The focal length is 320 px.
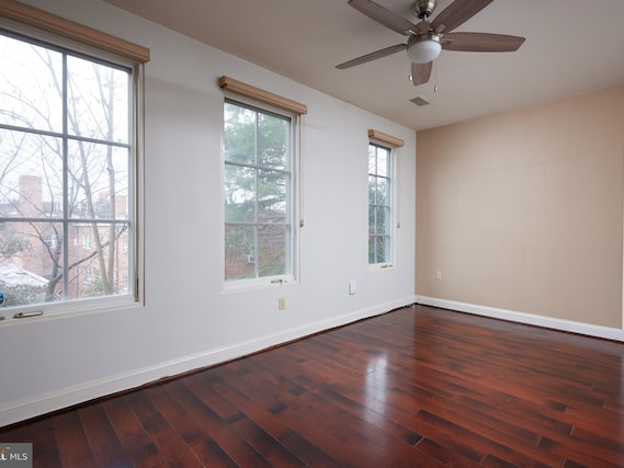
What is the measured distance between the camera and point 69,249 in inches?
80.7

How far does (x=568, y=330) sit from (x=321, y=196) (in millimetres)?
3088

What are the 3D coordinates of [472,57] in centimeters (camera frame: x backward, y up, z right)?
(-276, 150, 136)

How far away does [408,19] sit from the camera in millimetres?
2287

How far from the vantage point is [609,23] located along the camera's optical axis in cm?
232

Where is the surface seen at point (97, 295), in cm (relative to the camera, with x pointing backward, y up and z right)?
(-216, -41, -145)

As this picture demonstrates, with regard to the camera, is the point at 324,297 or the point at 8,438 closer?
the point at 8,438

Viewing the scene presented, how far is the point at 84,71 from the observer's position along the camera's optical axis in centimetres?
210

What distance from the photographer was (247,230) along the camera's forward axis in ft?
9.69

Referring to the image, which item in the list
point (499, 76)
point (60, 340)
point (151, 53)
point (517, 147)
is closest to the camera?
point (60, 340)

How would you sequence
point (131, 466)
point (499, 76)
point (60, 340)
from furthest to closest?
point (499, 76) → point (60, 340) → point (131, 466)

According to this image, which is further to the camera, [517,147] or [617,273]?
[517,147]

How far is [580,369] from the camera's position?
8.55 feet

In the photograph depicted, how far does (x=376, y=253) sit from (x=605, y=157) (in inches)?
103

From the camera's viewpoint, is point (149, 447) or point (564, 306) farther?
point (564, 306)

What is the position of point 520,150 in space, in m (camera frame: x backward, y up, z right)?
(-3.94, 1.01, 2.52)

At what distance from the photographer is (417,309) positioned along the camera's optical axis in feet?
14.9

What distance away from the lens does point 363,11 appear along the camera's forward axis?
1.83 meters

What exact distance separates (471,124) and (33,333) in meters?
4.94

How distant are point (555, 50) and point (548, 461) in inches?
116

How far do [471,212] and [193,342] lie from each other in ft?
12.3

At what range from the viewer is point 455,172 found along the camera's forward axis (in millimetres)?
4509

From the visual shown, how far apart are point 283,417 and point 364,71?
2918 millimetres
